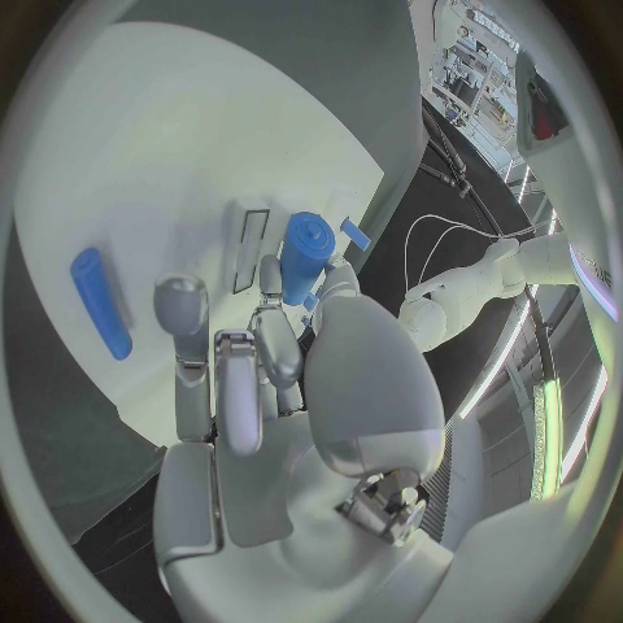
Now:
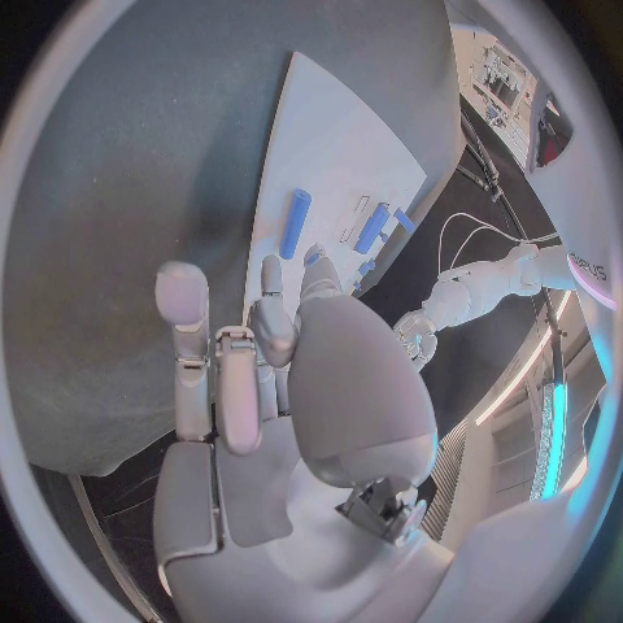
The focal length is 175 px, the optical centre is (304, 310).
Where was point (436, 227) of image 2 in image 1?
[400, 234]
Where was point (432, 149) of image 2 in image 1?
[388, 138]
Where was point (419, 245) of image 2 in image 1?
[383, 257]
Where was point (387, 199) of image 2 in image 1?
[322, 211]
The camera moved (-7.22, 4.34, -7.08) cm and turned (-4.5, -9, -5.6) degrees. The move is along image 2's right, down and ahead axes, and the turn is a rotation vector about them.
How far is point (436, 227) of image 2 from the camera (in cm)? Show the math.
In image 1: (400, 234)
Lens distortion: too large to triangulate
Estimated depth ≈ 60.6 cm
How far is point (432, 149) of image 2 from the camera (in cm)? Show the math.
In image 1: (388, 138)
Lens distortion: too large to triangulate
Estimated depth ≈ 21.8 cm
